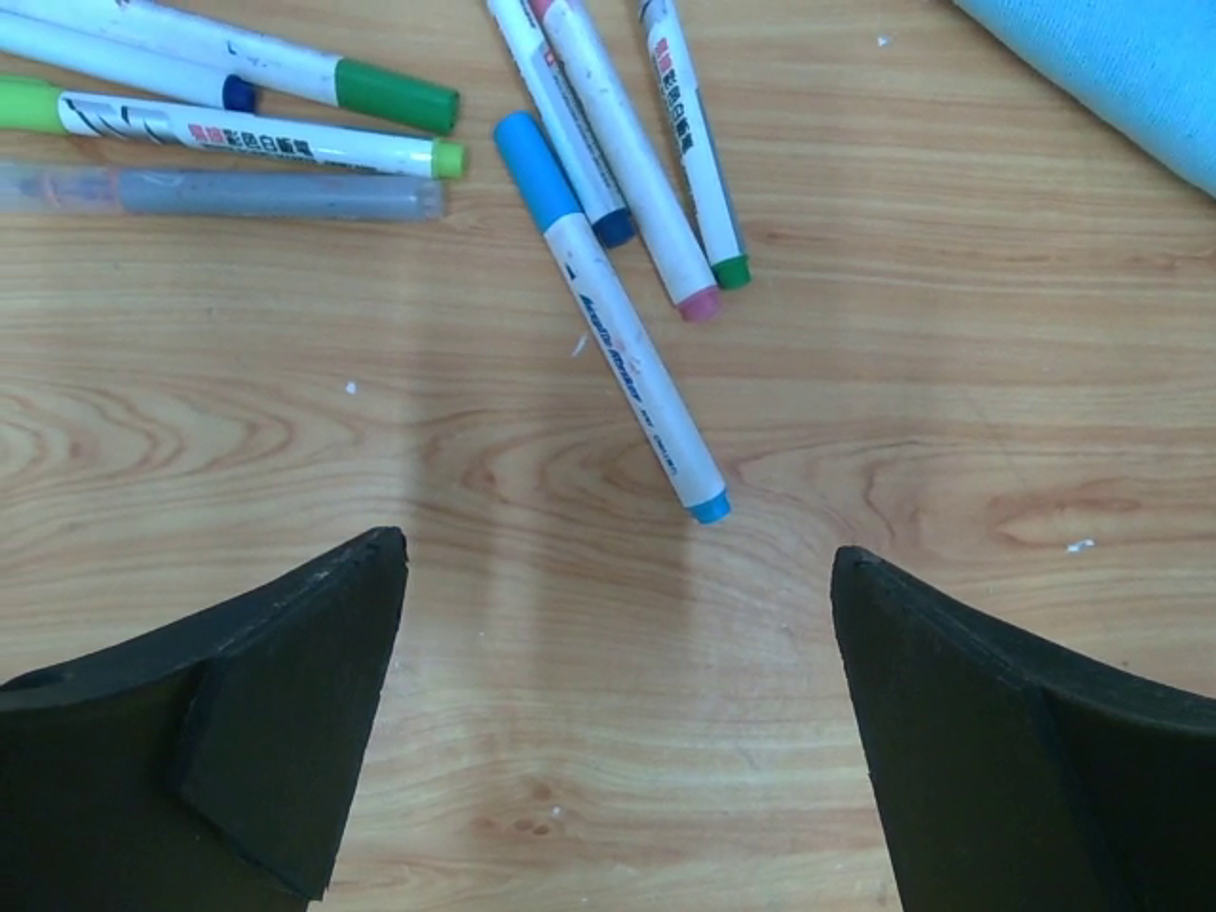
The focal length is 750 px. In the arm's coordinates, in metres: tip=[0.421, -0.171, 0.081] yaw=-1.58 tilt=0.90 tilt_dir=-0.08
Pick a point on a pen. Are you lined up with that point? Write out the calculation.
Pen: pixel (35, 105)
Going straight down, the gripper lands at: (596, 532)
Offset right in the picture ≈ -0.145 m
Offset up in the picture ≈ 0.105 m
Picture right, in the arm's axes = (cos(yaw), sin(yaw)) = (cos(-1.58), sin(-1.58)) = (-0.009, -1.000)
Picture up, in the arm's axes = (-sin(yaw), cos(yaw)) = (1.000, -0.009)
Move = offset right · picture right + offset up · picture up = -0.145 · (-0.009, -1.000) + 0.105 · (1.000, -0.009) = (0.106, 0.144) m
Goal = tip + move = (0.421, -0.171) + (0.106, 0.144) = (0.527, -0.027) m
Distance to move = √(0.106² + 0.144²) = 0.179 m
Lined up (within 0.02 m)? 0.179 ≥ 0.02, so no
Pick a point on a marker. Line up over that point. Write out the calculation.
Marker: pixel (618, 331)
Going straight down, the gripper lands at: (596, 532)
Offset right in the picture ≈ 0.003 m
Offset up in the picture ≈ 0.055 m
Picture right, in the arm's axes = (cos(yaw), sin(yaw)) = (cos(-1.58), sin(-1.58)) = (-0.009, -1.000)
Picture up, in the arm's axes = (-sin(yaw), cos(yaw)) = (1.000, -0.009)
Move = offset right · picture right + offset up · picture up = 0.003 · (-0.009, -1.000) + 0.055 · (1.000, -0.009) = (0.055, -0.003) m
Goal = tip + move = (0.421, -0.171) + (0.055, -0.003) = (0.476, -0.174) m
Distance to move = √(0.055² + (-0.003)²) = 0.055 m
Already lined up (within 0.02 m)? 0.055 ≥ 0.02, so no
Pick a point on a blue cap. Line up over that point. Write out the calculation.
Blue cap: pixel (529, 160)
Going straight down, the gripper lands at: (596, 532)
Offset right in the picture ≈ -0.022 m
Offset up in the picture ≈ 0.100 m
Picture right, in the arm's axes = (cos(yaw), sin(yaw)) = (cos(-1.58), sin(-1.58)) = (-0.009, -1.000)
Picture up, in the arm's axes = (-sin(yaw), cos(yaw)) = (1.000, -0.009)
Move = offset right · picture right + offset up · picture up = -0.022 · (-0.009, -1.000) + 0.100 · (1.000, -0.009) = (0.100, 0.021) m
Goal = tip + move = (0.421, -0.171) + (0.100, 0.021) = (0.521, -0.150) m
Distance to move = √(0.100² + 0.021²) = 0.102 m
Already lined up (within 0.02 m)? 0.102 ≥ 0.02, so no
